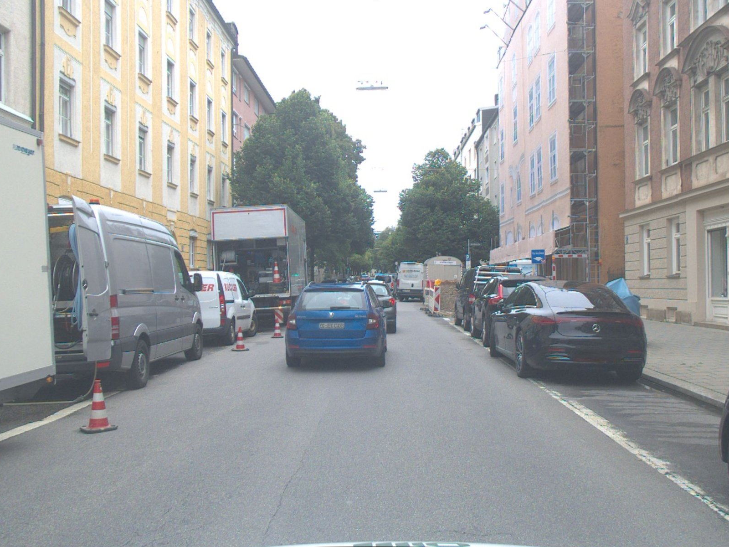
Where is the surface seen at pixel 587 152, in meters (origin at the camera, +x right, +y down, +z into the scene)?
(9.48, -4.90, 31.19)

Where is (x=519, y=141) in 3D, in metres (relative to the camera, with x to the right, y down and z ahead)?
(9.05, -7.30, 42.73)

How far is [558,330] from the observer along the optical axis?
11.0m

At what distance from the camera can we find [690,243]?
2209 centimetres

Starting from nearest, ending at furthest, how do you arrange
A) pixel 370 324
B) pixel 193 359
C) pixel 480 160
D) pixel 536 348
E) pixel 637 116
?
pixel 536 348, pixel 370 324, pixel 193 359, pixel 637 116, pixel 480 160

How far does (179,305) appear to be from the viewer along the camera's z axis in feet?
42.8

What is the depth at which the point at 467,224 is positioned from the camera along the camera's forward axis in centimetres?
5779

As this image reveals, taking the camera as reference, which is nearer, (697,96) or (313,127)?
(697,96)

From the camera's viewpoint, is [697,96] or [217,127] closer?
[697,96]

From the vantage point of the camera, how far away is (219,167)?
44479 millimetres

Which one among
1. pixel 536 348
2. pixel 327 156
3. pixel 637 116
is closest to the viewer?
pixel 536 348

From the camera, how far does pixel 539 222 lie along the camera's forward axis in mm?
38045

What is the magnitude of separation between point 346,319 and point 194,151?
28.9 m

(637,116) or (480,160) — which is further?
(480,160)

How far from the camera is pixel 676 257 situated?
2384cm

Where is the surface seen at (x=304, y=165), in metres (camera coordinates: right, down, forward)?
(-3.41, -5.80, 41.42)

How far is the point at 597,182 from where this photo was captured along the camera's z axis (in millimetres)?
31800

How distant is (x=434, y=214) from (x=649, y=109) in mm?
31488

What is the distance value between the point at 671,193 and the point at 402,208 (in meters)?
37.0

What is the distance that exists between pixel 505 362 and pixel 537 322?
2832 millimetres

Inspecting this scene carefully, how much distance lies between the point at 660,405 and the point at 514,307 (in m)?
4.37

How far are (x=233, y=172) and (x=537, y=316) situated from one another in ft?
111

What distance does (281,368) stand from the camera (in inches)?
508
